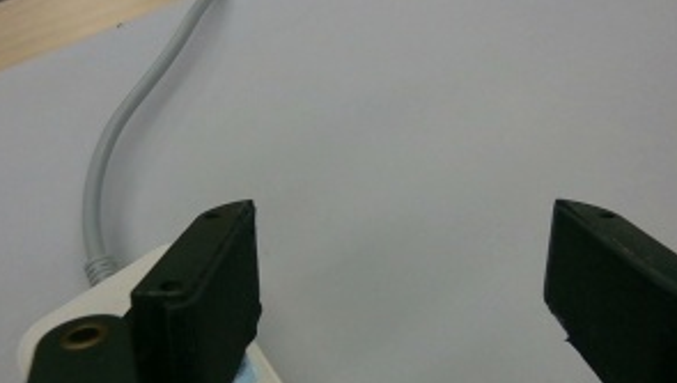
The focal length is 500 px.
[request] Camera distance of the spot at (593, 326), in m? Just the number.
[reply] 0.086
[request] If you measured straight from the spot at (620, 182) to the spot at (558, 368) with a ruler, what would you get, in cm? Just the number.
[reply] 10.0
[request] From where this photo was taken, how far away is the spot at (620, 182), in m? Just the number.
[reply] 0.237
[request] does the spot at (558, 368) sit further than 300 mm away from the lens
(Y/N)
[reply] N.
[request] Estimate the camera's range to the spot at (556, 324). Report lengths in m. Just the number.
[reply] 0.203
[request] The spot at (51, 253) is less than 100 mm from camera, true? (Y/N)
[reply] N.
